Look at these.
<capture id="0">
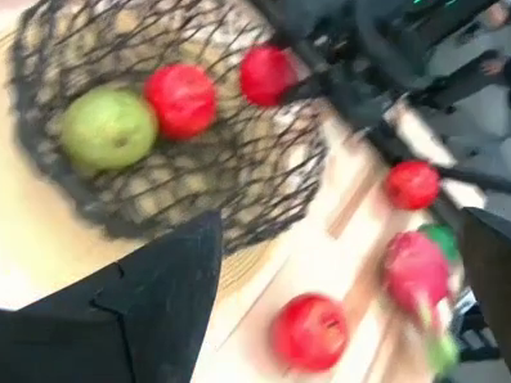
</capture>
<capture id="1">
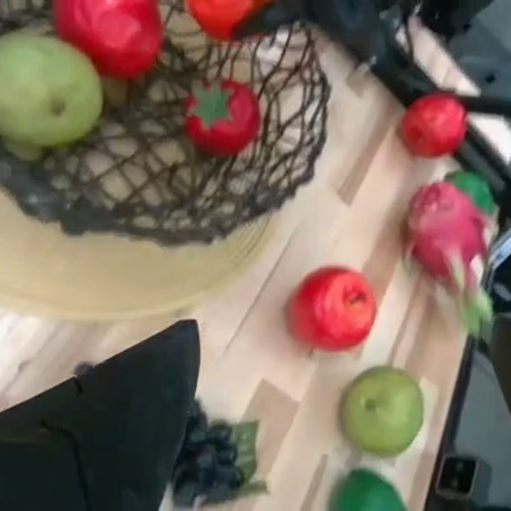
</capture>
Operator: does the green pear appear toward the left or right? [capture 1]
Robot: Left
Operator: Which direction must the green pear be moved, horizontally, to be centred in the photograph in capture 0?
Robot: Right
